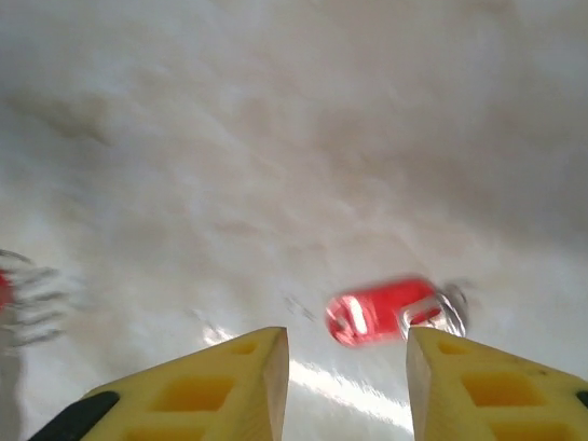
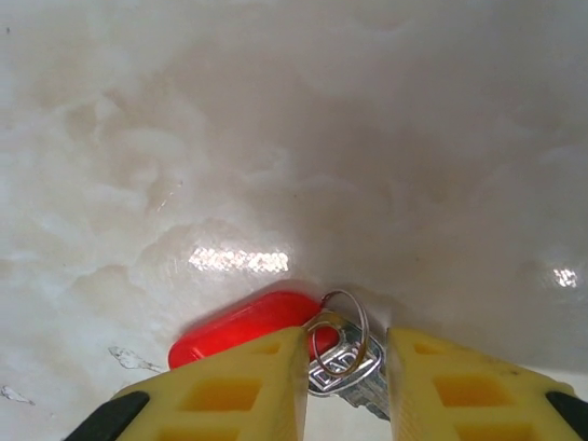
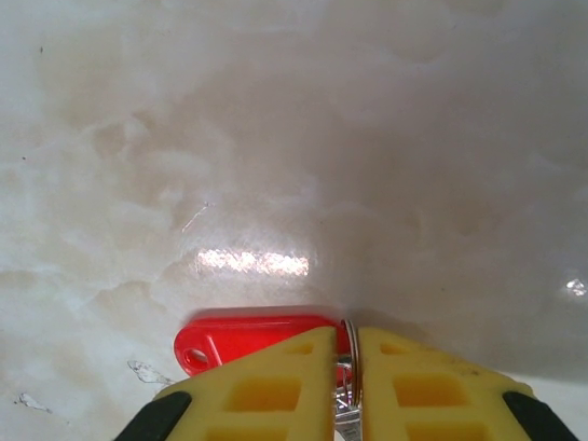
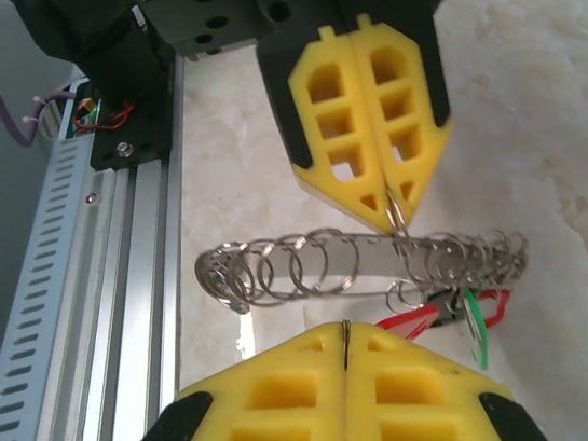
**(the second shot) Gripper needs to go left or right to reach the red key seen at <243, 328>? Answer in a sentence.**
Relative to the gripper, the red key seen at <243, 328> is on the left.

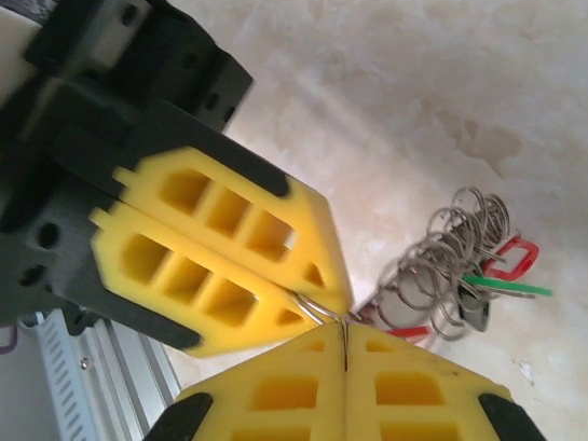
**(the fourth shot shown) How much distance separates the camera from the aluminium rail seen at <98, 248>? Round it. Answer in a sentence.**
The depth at the aluminium rail seen at <98, 248> is 33 cm.

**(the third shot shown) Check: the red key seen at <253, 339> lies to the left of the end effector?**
Yes

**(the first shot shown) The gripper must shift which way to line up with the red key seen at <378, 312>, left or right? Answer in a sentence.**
In the photo, the red key seen at <378, 312> is found to the right of the gripper.

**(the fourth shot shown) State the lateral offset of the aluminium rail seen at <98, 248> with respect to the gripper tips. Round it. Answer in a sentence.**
Measured sideways from the fingers, the position of the aluminium rail seen at <98, 248> is 19 cm left.

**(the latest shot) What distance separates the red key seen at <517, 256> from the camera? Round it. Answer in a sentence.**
The estimated depth of the red key seen at <517, 256> from the camera is 23 cm.

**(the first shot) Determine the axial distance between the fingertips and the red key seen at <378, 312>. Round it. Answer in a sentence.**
The forward distance from the fingertips along the gripper's axis to the red key seen at <378, 312> is 7 cm.

